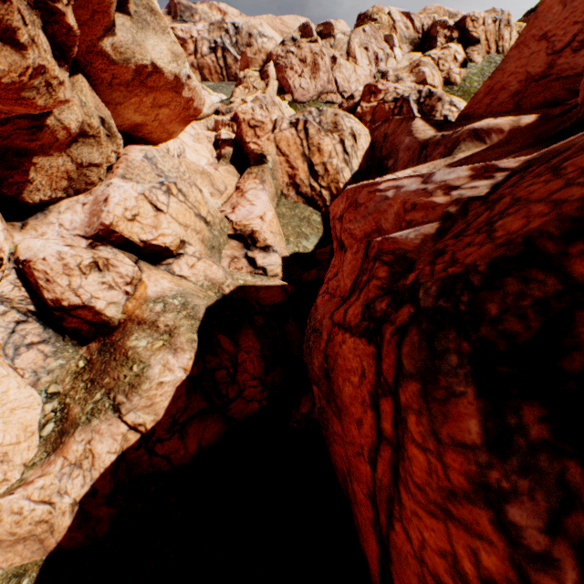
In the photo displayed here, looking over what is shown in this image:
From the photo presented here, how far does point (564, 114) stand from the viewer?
13930 mm

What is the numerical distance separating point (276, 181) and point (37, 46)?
56.5ft

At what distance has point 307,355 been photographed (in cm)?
1109

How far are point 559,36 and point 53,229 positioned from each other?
1310 inches

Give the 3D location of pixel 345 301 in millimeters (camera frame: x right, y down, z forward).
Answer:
(1642, 295, 8984)

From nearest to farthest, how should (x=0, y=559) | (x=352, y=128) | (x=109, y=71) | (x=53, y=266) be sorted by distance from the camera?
(x=0, y=559)
(x=53, y=266)
(x=109, y=71)
(x=352, y=128)

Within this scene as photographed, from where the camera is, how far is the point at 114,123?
14.2 meters

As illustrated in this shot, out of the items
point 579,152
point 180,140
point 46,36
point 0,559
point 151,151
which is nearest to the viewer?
point 579,152

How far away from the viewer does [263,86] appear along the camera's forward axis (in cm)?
3525

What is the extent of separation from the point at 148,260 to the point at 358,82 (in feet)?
124

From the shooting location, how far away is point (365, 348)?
22.8 ft

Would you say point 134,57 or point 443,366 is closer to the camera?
point 443,366

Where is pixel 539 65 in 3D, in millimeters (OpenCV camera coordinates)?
(17897, -16381, 21094)

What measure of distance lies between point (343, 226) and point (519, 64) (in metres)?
24.2

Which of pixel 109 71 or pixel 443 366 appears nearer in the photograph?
pixel 443 366

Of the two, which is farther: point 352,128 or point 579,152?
point 352,128

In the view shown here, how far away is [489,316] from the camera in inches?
169

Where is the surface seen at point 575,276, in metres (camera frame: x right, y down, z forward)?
(3.67, -0.19, 3.78)

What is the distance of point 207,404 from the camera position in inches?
463

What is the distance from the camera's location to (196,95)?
53.0 feet

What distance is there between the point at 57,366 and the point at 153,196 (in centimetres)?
845

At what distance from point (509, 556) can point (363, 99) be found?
123 ft

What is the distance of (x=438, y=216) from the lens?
272 inches
